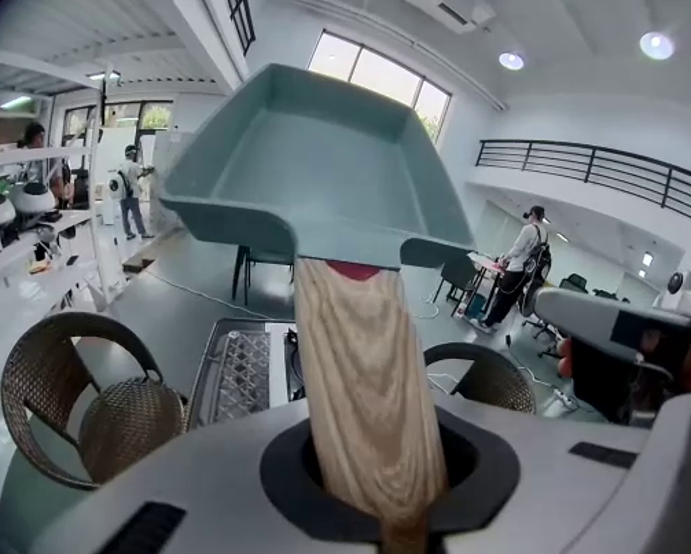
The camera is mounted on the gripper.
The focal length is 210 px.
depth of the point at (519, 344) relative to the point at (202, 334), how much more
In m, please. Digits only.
0.80
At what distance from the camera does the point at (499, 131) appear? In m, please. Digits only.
3.92
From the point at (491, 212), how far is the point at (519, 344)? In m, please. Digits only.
4.97
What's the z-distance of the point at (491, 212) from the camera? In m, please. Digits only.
5.40
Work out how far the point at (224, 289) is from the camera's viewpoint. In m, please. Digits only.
1.89
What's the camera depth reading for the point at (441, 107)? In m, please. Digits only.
4.22
